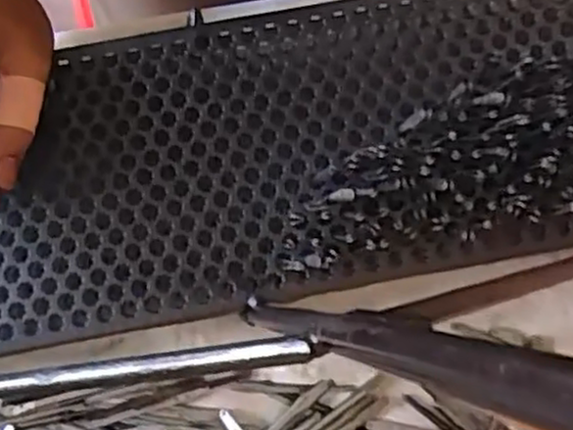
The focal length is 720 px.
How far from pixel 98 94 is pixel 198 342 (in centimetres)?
14.6

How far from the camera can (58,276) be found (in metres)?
0.33

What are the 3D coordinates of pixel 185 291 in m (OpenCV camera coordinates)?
(-0.049, 0.036, 0.342)

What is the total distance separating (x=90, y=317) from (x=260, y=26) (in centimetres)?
16.6

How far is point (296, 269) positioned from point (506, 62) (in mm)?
147

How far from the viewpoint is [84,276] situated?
335mm

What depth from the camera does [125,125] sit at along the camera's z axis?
1.133 feet

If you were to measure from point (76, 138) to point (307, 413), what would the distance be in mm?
192

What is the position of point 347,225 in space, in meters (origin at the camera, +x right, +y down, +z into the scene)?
(0.027, 0.005, 0.357)

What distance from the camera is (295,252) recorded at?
0.35 metres

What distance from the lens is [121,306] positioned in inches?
13.19

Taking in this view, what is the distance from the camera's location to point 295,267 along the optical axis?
35.2 centimetres

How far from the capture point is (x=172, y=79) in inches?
13.81

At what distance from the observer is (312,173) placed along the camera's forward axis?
1.178 ft

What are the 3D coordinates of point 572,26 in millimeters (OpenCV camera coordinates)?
(140, -95, 387)

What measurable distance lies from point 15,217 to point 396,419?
22.9 centimetres

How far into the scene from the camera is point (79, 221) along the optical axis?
0.34 meters

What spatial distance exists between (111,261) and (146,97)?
0.08m
